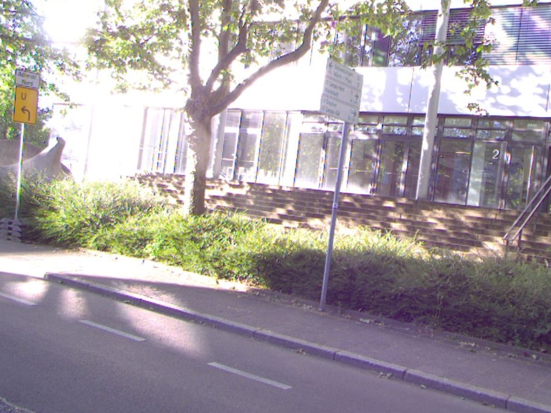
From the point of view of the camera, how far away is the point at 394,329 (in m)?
8.54

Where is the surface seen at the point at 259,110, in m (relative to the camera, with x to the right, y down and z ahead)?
(-0.66, -4.03, 26.93)

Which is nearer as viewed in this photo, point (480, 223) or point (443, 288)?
point (443, 288)

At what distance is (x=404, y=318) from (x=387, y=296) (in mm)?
385

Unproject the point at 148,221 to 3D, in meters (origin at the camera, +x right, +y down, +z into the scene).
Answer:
(-2.50, 0.30, 12.54)

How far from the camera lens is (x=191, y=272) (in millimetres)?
11096

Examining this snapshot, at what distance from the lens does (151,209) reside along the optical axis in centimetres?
1390

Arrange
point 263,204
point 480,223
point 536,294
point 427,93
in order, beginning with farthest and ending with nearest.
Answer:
point 427,93 > point 263,204 > point 480,223 > point 536,294

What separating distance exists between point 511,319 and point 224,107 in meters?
6.69

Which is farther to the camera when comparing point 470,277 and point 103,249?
point 103,249

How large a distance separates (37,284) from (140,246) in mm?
2746

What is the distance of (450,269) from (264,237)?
3394mm

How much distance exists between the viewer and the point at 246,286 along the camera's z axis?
34.2 ft

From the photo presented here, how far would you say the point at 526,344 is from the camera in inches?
303

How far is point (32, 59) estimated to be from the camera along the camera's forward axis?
787 inches

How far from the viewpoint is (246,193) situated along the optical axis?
20941mm

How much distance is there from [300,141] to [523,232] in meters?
12.6

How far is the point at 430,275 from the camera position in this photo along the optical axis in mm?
9095

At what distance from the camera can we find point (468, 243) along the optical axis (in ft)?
49.2

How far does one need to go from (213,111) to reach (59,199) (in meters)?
4.08

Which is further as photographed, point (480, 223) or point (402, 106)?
point (402, 106)

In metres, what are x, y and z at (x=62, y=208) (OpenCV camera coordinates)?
(-4.44, 0.05, 13.35)

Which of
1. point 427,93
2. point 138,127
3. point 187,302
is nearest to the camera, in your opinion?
point 187,302
